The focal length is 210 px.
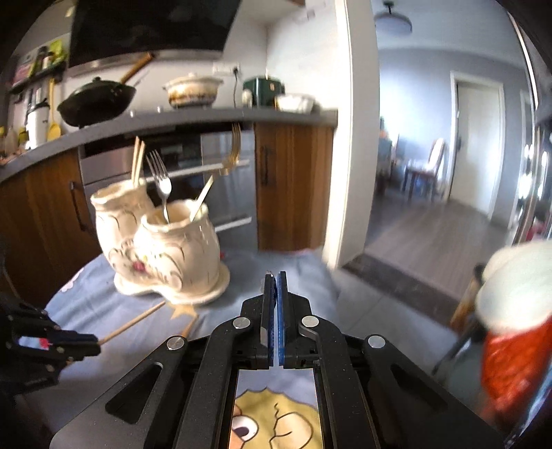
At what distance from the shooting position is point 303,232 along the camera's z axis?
1.065 metres

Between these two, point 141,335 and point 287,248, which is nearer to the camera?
point 141,335

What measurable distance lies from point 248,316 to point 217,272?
18.1cm

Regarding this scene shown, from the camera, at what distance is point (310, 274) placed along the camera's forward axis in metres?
0.304

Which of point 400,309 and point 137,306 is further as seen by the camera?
point 400,309

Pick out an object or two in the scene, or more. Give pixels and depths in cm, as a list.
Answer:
- kitchen counter (172, 121): 49.9 cm
- holder (165, 248): 19.9 cm

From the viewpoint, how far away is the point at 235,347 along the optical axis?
2.68 inches

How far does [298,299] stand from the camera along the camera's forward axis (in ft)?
0.326

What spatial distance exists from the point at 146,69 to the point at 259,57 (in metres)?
0.741

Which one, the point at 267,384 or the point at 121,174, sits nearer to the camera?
the point at 267,384

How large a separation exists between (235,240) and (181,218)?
1.781ft

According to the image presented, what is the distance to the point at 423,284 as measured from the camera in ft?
3.229

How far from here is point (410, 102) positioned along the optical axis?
245.5 centimetres

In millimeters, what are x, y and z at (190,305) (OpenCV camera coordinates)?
(-113, 101, 250)

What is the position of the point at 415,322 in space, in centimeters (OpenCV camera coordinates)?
(63.6, 43.1, 74.9)

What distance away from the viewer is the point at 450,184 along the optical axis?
2.464 metres

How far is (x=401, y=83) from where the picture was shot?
2.417 m

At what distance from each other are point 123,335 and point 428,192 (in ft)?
11.071
